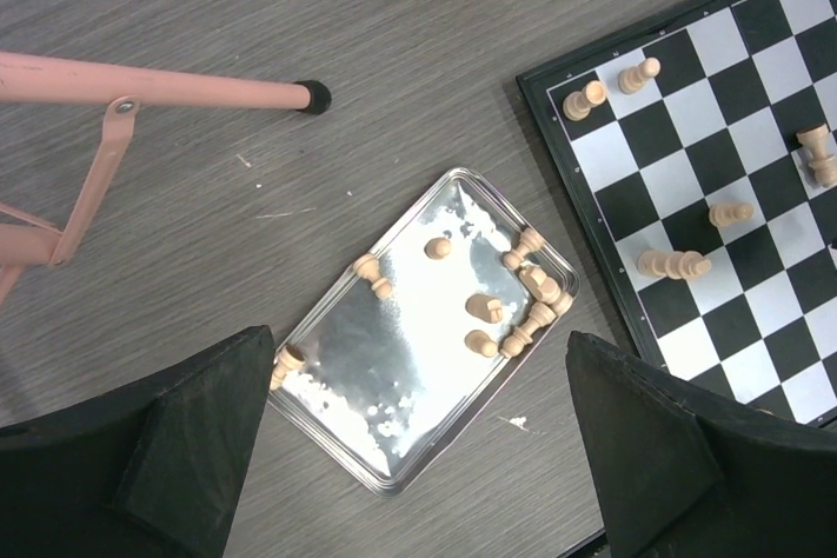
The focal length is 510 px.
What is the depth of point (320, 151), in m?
0.321
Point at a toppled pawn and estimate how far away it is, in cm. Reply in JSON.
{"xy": [661, 264], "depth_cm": 31.2}
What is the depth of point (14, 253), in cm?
24.1
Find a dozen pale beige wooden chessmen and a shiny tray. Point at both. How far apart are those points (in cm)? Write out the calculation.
Dozen pale beige wooden chessmen: at (366, 264), depth ≈ 31.0 cm
Shiny tray: at (391, 386), depth ≈ 33.1 cm
Offset across the image ≈ 8.0 cm
Depth offset = 33.1 − 31.0 = 2.1 cm
Distance = √(offset across the image² + depth offset²) = √(8.0² + 2.1²) = 8.3 cm
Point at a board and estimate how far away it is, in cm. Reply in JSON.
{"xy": [785, 62], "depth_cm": 34.5}
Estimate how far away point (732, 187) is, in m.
0.341
